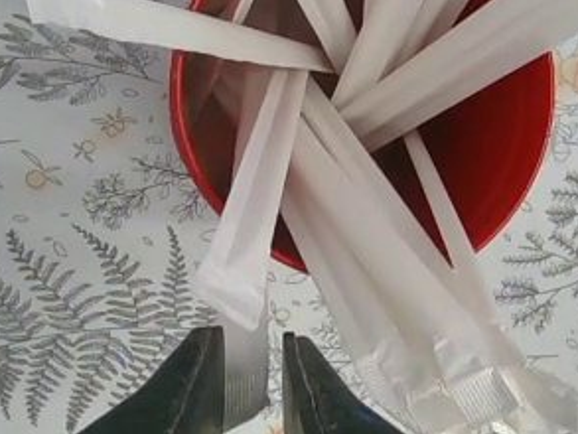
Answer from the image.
Say the depth of pixel (332, 68). From the lens, pixel (332, 68) is about 0.272 m away.
Depth of pixel (198, 314) from the viewer? Pixel (198, 314) appears at a camera distance of 0.364 m.
Depth to pixel (95, 227), please. From the lens, pixel (95, 227) is about 0.352 m away.
Estimate the camera's range to pixel (111, 200). From the viewpoint of this photo, pixel (111, 200) is 0.352 m away.
How far would I have to move to get from pixel (162, 70) to pixel (154, 326) in a straight line? Straight-line distance, pixel (162, 70) to pixel (154, 326): 0.118 m.
Pixel (162, 70) — depth? Along the camera's viewing axis, pixel (162, 70) is 0.349 m out.
Relative to the camera, is pixel (324, 419) nearer than pixel (154, 326)? yes
Tell me how far it is between pixel (111, 200) and pixel (324, 419). The straight-line distance between pixel (111, 200) and pixel (324, 419) is 0.272 m.
